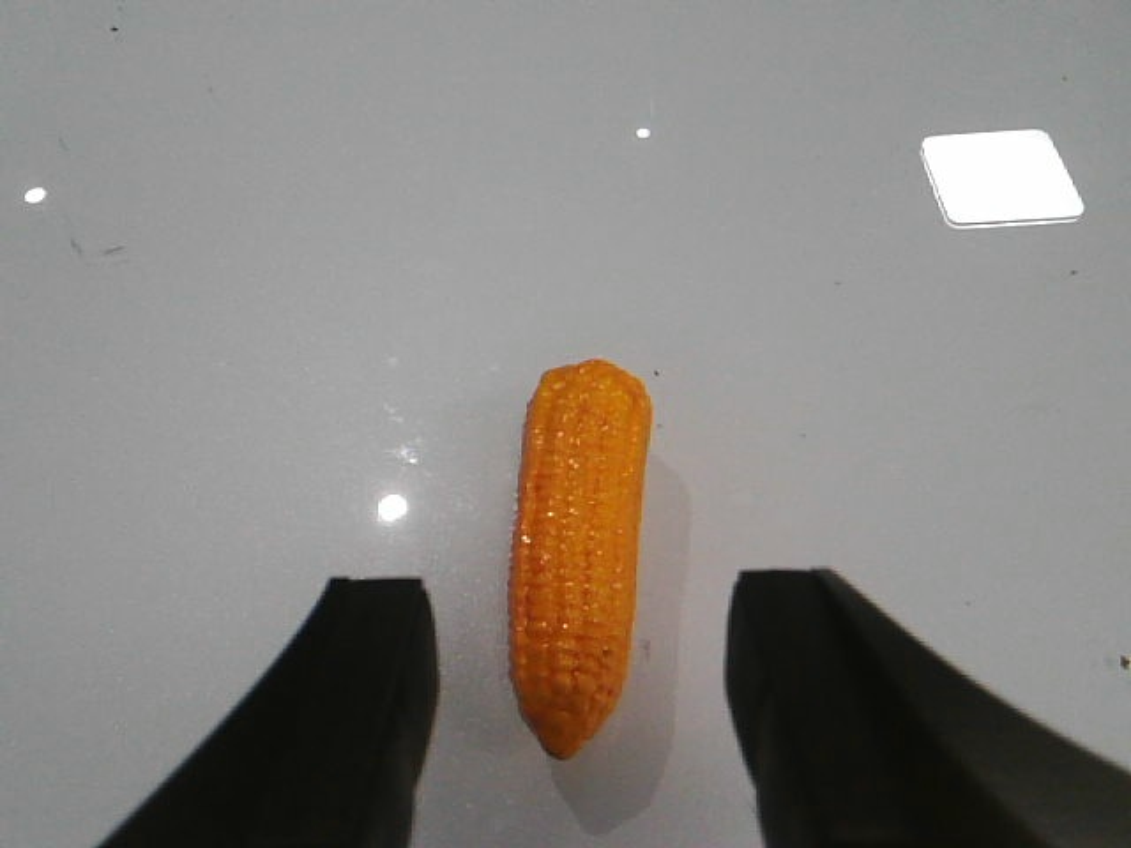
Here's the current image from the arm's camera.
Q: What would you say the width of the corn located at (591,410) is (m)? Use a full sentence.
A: The corn located at (591,410) is roughly 0.039 m across.
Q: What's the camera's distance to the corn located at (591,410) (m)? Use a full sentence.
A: The corn located at (591,410) appears at a camera distance of 0.302 m.
